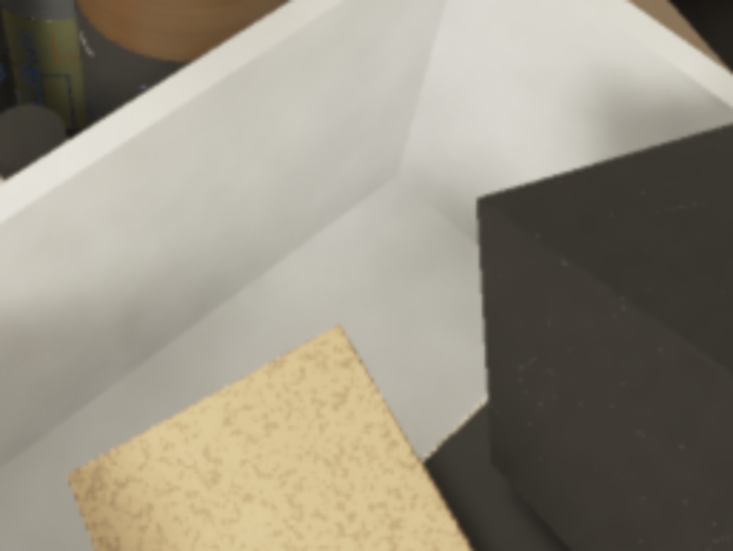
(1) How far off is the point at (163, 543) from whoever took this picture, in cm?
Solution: 33.2
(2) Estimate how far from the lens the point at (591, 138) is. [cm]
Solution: 44.1
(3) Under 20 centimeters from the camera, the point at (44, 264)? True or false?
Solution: False.
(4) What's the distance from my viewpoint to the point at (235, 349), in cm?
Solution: 49.9
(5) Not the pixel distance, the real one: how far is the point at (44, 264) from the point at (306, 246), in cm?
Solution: 18.6
